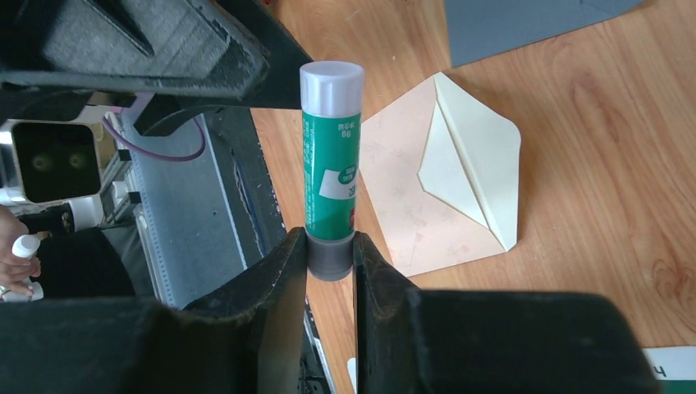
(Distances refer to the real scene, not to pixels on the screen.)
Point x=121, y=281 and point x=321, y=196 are 96.7 cm apart.
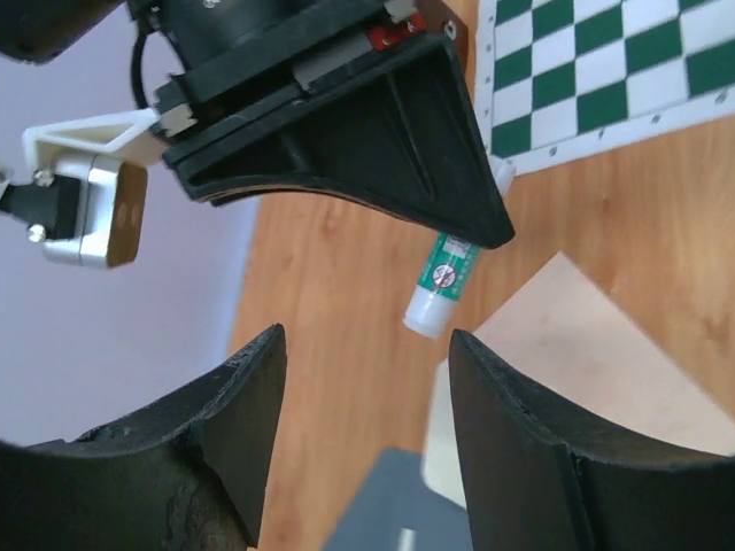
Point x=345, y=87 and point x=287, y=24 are 2.5 cm apart.
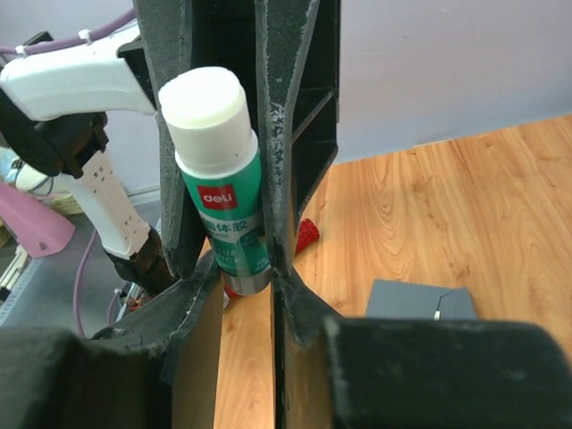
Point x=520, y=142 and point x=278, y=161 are 70.0 cm apart.
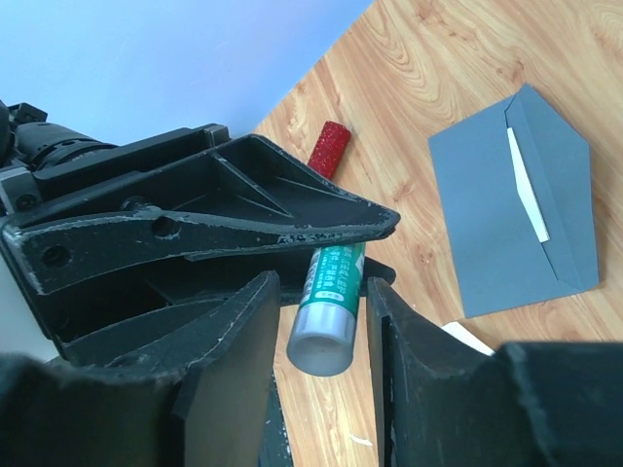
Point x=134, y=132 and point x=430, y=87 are 56.2 cm apart.
